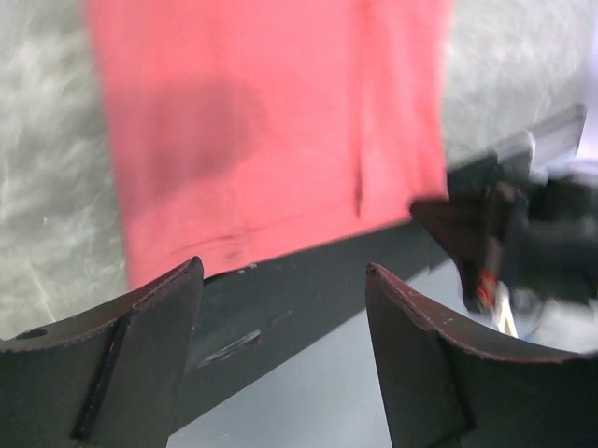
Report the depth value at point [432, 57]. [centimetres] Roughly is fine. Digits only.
34
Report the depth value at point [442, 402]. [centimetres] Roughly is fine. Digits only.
7
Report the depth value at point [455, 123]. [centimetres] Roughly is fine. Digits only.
40
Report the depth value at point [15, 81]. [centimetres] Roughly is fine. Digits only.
17
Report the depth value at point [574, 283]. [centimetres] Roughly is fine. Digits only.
25
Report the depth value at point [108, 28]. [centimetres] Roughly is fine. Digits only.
19
